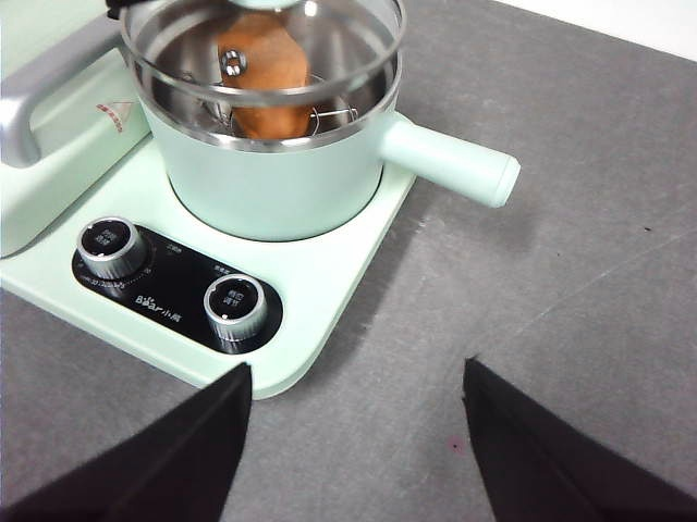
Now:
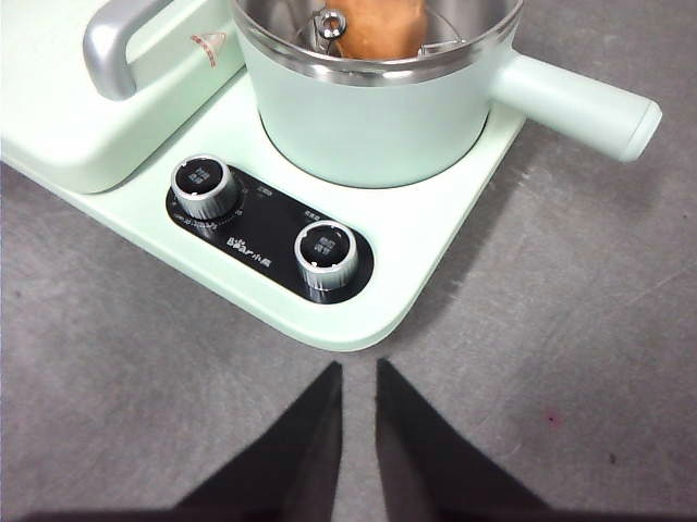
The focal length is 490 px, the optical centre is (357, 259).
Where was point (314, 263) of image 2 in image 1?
[224, 316]
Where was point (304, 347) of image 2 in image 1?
hidden
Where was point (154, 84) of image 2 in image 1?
[59, 151]
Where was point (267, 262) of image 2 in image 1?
[177, 317]
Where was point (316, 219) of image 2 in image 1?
[226, 273]
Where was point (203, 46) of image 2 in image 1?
[109, 114]
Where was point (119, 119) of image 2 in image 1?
[22, 184]
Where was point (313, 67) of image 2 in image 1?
[216, 137]
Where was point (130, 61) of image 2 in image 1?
[33, 130]
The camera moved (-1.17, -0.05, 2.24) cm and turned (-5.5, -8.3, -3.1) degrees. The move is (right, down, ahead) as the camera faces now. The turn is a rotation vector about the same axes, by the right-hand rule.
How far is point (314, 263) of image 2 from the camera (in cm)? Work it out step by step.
Same point in image 1: (224, 316)
Lens distortion: small
Without the rotation = (224, 316) rotated by (5.5, 8.3, 3.1) degrees = (297, 263)
Shift in x = 297 - 314 = -17 px
Pixels from centre = 297 - 357 = -60 px
Depth = (focal length · move right - pixels from centre · move ahead) / shift = (490 · (-1.17) - (-60) · 2.24) / (-17) = (-573.3 - (-134.4)) / (-17) = -438.9 / (-17) = 25.8 cm
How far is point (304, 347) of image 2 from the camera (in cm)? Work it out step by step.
Same point in image 1: hidden, so can't triangulate
Depth by eye ≈ 31.2 cm
